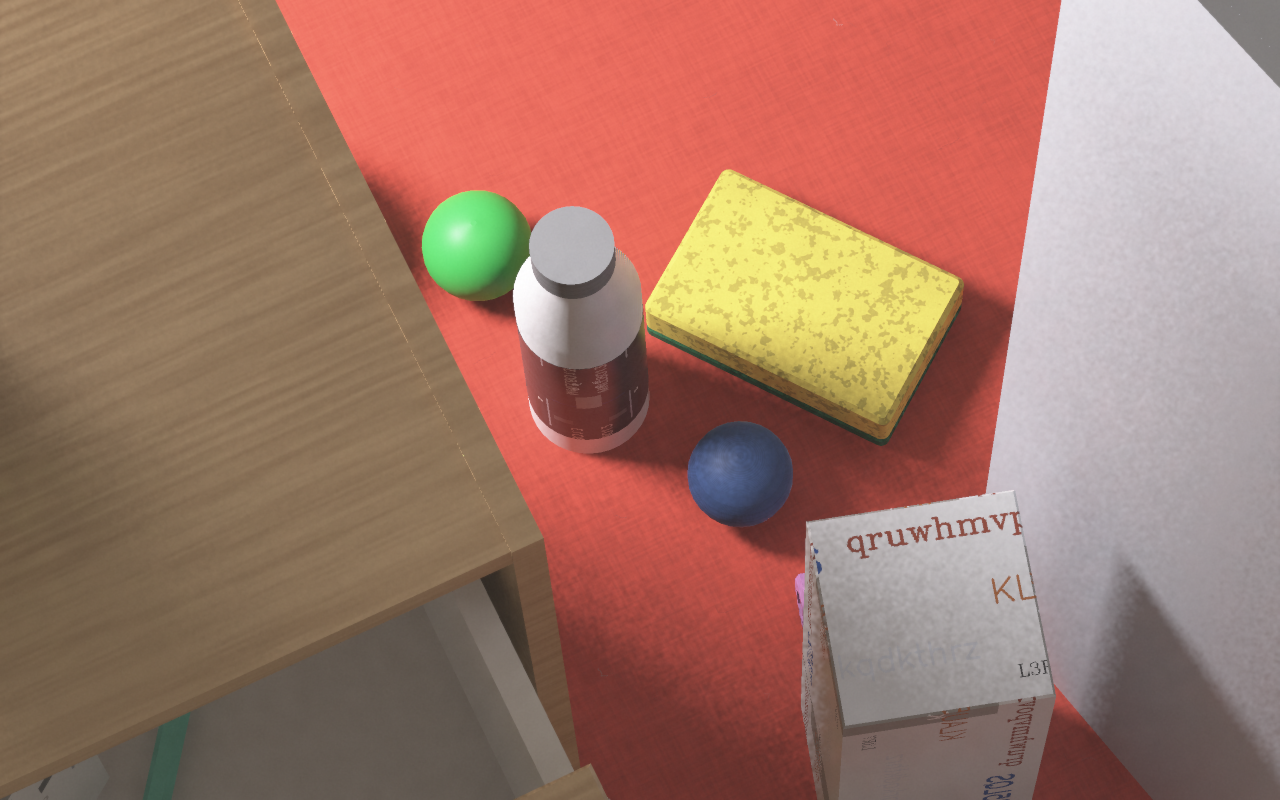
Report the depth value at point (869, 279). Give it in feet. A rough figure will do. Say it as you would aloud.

five feet

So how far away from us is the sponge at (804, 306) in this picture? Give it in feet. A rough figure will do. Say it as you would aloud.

five feet

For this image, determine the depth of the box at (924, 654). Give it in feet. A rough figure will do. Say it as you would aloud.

four feet

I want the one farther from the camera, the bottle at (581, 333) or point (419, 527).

the bottle at (581, 333)

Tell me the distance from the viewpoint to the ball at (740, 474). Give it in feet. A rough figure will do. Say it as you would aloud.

five feet

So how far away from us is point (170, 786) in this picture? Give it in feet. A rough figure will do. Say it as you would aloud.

four feet

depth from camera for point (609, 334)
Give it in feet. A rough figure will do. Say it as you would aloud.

five feet

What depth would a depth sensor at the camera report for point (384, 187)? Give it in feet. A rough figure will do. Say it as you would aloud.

five feet

